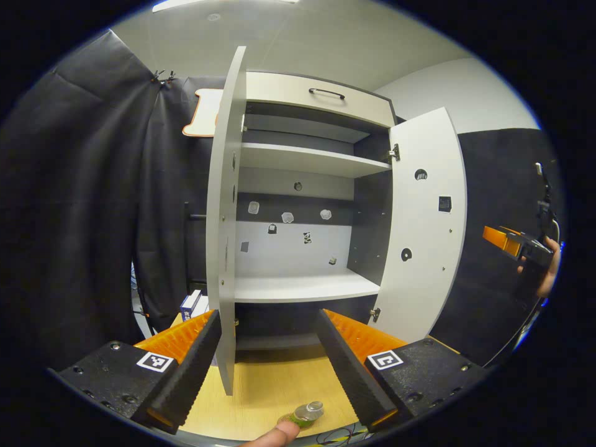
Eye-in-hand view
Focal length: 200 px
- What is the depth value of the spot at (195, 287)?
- I'd say 30.2 in.
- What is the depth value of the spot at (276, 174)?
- I'd say 29.2 in.
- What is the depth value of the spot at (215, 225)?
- I'd say 8.1 in.
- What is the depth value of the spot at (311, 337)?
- I'd say 22.2 in.
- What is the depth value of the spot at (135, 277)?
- I'd say 24.6 in.
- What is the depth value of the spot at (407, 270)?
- I'd say 18.7 in.
